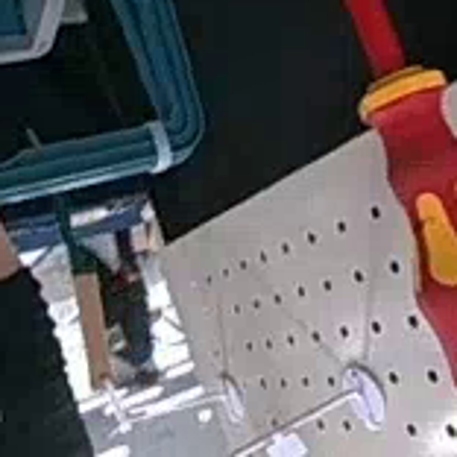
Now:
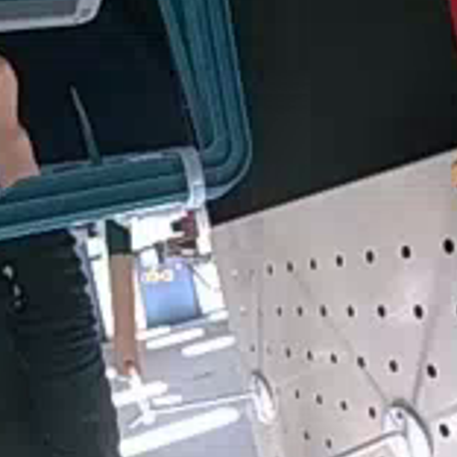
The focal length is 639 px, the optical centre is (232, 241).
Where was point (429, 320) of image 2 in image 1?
[368, 283]
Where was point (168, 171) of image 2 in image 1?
[136, 139]
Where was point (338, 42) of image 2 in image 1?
[262, 59]
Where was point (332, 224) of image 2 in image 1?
[275, 216]
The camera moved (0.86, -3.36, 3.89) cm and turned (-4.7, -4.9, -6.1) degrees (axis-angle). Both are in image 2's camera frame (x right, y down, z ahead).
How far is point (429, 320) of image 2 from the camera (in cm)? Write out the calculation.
Match in image 1: (368, 283)
Lens distortion: small
With the camera's turn undone = (368, 283) rotated by (4.7, 4.9, 6.1) degrees = (423, 248)
Parallax in y = 248 − 320 = -72 px
Pixels from centre = 248 − 241 = 7 px
Depth = (focal length × move down − pixels from centre × move ahead) ÷ parallax = (639 × (-3.36) − 7 × 3.89) ÷ (-72) = (-2147.04 − 27.23) ÷ (-72) = -2174.27 ÷ (-72) = 30.2 cm
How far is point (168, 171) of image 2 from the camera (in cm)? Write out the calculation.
Match in image 1: (136, 139)
Lens distortion: small
With the camera's turn undone = (136, 139) rotated by (4.7, 4.9, 6.1) degrees = (204, 79)
Parallax in y = 79 − 171 = -92 px
Pixels from centre = 79 − 241 = -162 px
Depth = (focal length × move down − pixels from centre × move ahead) ÷ parallax = (639 × (-3.36) − (-162) × 3.89) ÷ (-92) = (-2147.04 − (-630.18)) ÷ (-92) = -1516.86 ÷ (-92) = 16.5 cm
